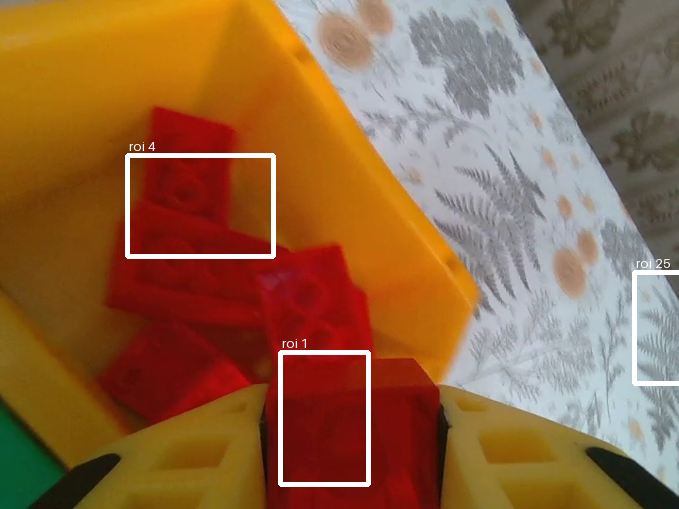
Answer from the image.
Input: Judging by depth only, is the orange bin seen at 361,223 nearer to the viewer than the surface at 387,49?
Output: Yes
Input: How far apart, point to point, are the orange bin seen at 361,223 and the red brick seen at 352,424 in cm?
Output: 9.1 cm
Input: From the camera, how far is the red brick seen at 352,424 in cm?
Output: 7.5 cm
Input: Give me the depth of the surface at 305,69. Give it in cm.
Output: 13.5 cm
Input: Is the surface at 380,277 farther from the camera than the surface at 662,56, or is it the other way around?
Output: The surface at 662,56
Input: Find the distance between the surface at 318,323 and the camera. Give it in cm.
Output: 14.1 cm
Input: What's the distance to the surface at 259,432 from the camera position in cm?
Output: 7.1 cm
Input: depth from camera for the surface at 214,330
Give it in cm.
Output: 15.2 cm
